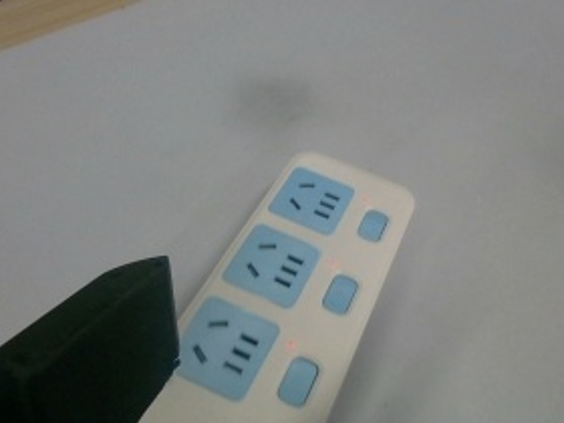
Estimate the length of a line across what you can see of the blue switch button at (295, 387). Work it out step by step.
Actual size ≈ 1.8 cm
Endpoints: (288, 404), (307, 360)
Size in pixels = √((307 − 288)² + (404 − 360)²) = 48 px
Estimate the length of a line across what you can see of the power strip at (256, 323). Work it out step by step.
Actual size ≈ 7.0 cm
Endpoints: (196, 297), (349, 365)
Size in pixels = √((349 − 196)² + (365 − 297)²) = 167 px
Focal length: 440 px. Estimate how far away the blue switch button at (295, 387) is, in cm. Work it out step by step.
Distance = focal length × actual size / size in pixels = 440 × 1.8 / 48 = 16.5 cm
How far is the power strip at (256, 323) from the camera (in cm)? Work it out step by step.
Distance = focal length × actual size / size in pixels = 440 × 7.0 / 167 = 18.4 cm
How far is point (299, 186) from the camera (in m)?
0.223
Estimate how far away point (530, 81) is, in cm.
35.4
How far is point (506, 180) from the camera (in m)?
0.285
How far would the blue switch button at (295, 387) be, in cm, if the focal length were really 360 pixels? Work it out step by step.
Distance = focal length × actual size / size in pixels = 360 × 1.8 / 48 = 13.5 cm
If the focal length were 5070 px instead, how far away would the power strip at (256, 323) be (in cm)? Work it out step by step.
Distance = focal length × actual size / size in pixels = 5070 × 7.0 / 167 = 212.5 cm
